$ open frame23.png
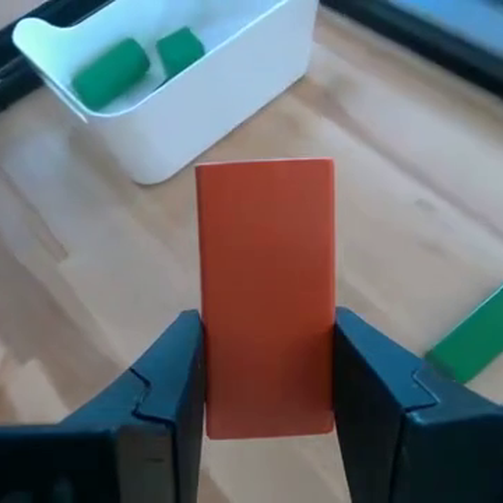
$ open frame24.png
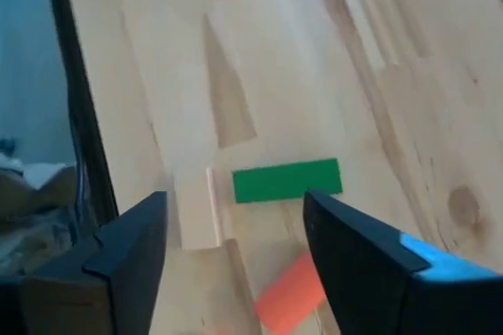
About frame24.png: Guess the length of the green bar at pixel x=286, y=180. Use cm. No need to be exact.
7 centimetres
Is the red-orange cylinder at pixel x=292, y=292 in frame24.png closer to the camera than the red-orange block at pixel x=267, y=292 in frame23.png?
no
